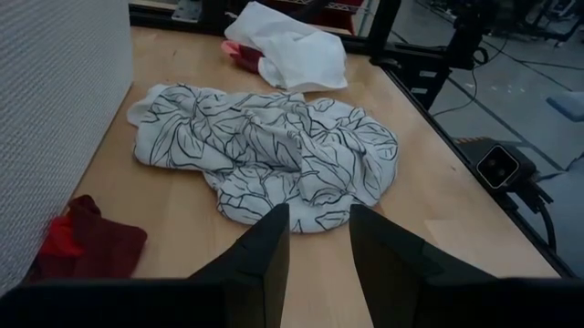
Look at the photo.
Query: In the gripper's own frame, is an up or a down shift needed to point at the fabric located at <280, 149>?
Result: down
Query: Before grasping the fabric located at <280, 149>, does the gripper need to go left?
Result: Yes.
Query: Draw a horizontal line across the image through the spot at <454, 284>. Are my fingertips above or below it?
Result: Above.
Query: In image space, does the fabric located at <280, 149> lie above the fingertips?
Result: Yes.
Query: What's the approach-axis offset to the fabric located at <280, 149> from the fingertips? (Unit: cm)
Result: 18.2
